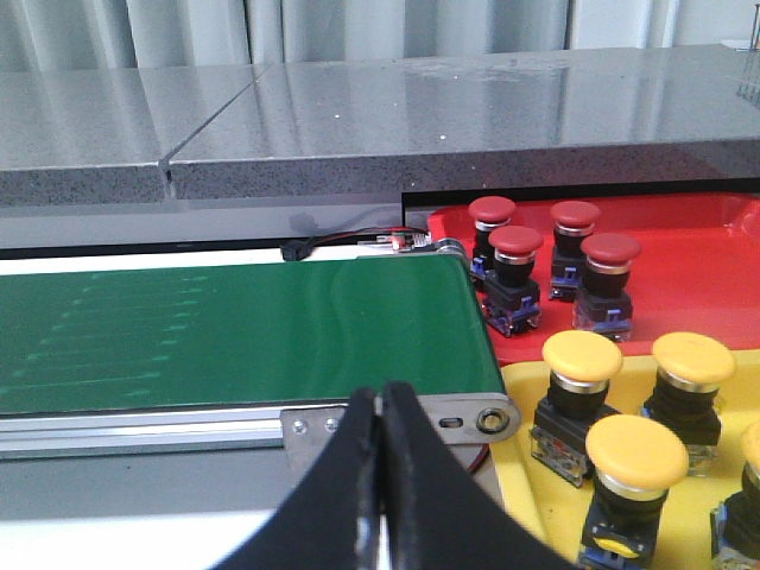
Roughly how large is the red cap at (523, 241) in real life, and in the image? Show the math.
Physical size ≈ 3.7 cm
Edge pixels: (489, 241), (543, 241)
Size in the image = 543 − 489 = 54 px
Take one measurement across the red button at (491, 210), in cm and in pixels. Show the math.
Physical size ≈ 3.6 cm
Edge pixels: (468, 210), (514, 210)
Size in the image = 514 − 468 = 46 px
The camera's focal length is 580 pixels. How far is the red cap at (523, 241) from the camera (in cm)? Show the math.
Distance = focal length × physical size / size in the image = 580 × 3.7 / 54 = 39.7 cm
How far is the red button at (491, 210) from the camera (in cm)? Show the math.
Distance = focal length × physical size / size in the image = 580 × 3.6 / 46 = 45.4 cm
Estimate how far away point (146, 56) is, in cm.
112.8
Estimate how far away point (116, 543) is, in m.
0.303
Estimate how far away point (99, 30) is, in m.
1.109
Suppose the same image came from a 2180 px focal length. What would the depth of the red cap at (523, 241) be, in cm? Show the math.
Distance = focal length × physical size / size in the image = 2180 × 3.7 / 54 = 149.4 cm
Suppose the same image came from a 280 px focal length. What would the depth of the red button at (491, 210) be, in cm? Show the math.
Distance = focal length × physical size / size in the image = 280 × 3.6 / 46 = 21.9 cm
